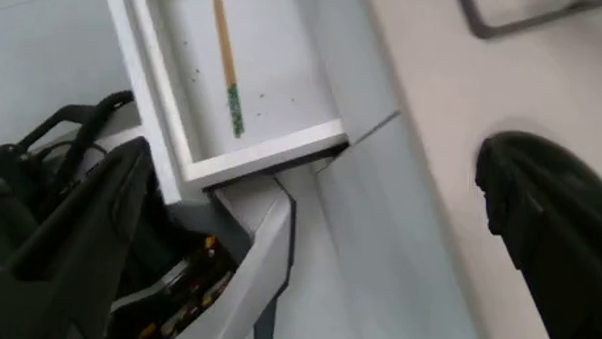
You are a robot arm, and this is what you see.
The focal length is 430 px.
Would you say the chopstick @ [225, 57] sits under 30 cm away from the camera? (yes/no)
No.
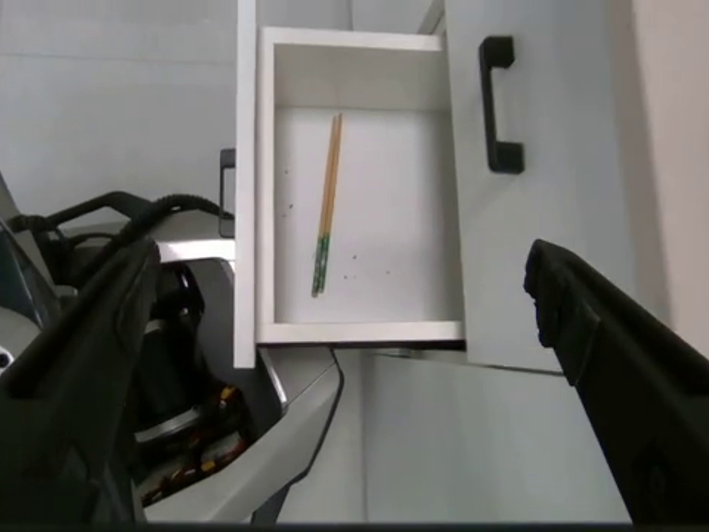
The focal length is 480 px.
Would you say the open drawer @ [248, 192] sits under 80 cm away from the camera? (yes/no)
Yes.
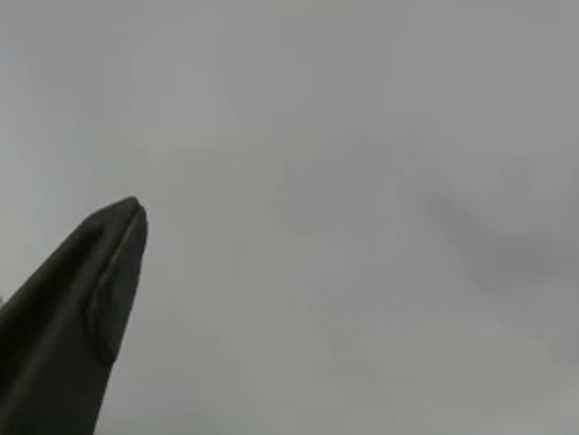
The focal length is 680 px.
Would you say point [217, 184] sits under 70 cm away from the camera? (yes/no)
Yes.
